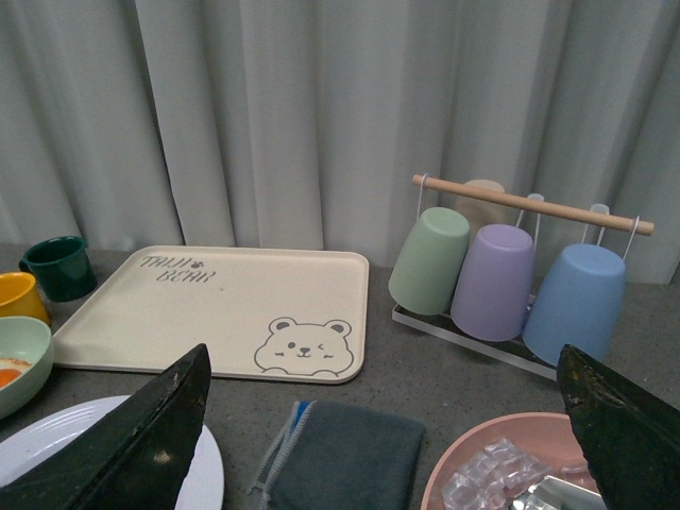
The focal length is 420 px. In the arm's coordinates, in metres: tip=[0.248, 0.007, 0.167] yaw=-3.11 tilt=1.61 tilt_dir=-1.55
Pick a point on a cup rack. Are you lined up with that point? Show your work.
Cup rack: pixel (532, 205)
Going straight down, the gripper lands: below the picture
Offset right in the picture ≈ 0.208 m
Offset up in the picture ≈ 0.374 m
Picture right, in the arm's axes = (cos(yaw), sin(yaw)) = (cos(-3.11), sin(-3.11)) = (-1.000, -0.032)
Picture up, in the arm's axes = (-sin(yaw), cos(yaw)) = (0.032, -1.000)
Move = offset right × picture right + offset up × picture up = 0.208 × (-1.000, -0.032) + 0.374 × (0.032, -1.000) = (-0.196, -0.381) m
Goal = tip + move = (0.248, 0.007) + (-0.196, -0.381) = (0.052, -0.374) m
Length of the move = √((-0.196)² + (-0.381)²) = 0.428 m
Lined up (within 0.02 m)? 0.428 ≥ 0.02, so no
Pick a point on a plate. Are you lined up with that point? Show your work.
Plate: pixel (203, 479)
Going straight down, the gripper lands: below the picture
Offset right in the picture ≈ -0.130 m
Offset up in the picture ≈ 0.149 m
Picture right, in the arm's axes = (cos(yaw), sin(yaw)) = (cos(-3.11), sin(-3.11)) = (-1.000, -0.032)
Picture up, in the arm's axes = (-sin(yaw), cos(yaw)) = (0.032, -1.000)
Move = offset right × picture right + offset up × picture up = -0.130 × (-1.000, -0.032) + 0.149 × (0.032, -1.000) = (0.135, -0.145) m
Goal = tip + move = (0.248, 0.007) + (0.135, -0.145) = (0.383, -0.138) m
Length of the move = √(0.135² + (-0.145)²) = 0.198 m
Lined up (within 0.02 m)? 0.198 ≥ 0.02, so no
